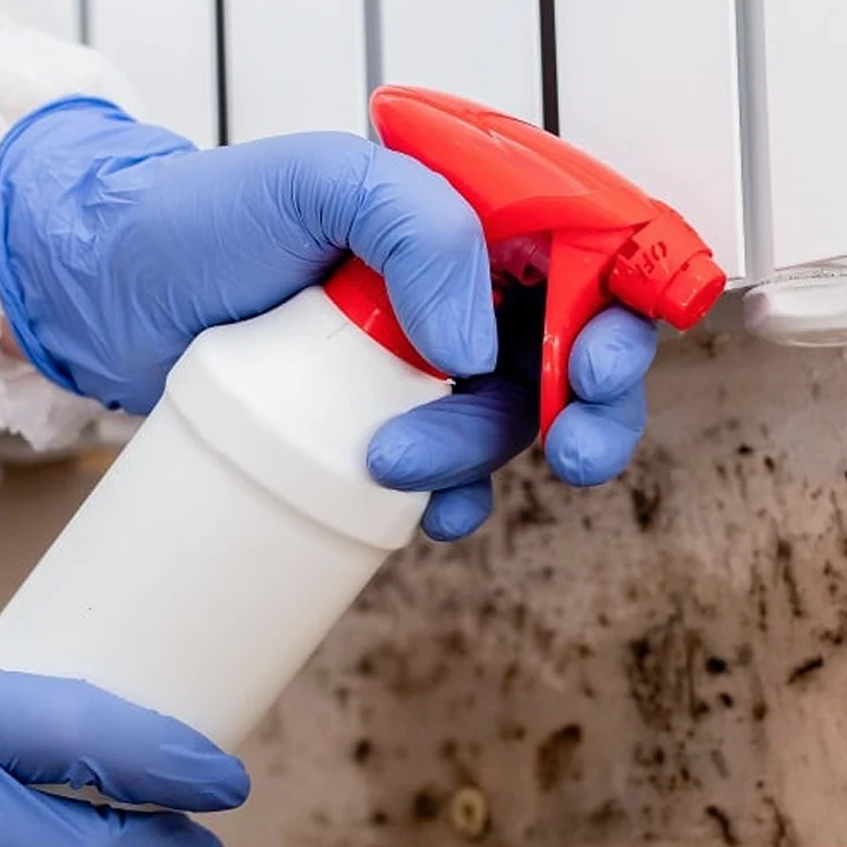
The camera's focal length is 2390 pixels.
5 cm wide hole, the white spray bottle pass or not
Answer yes or no.
No
Longest visible extent of the spray bottle trigger, in cm? Number only.
5.5
Can u tell how long the red spray nozzle is
Use cm. Number only.
9.6
How far back from the lens is the red spray nozzle, in cm? Number only.
60.6
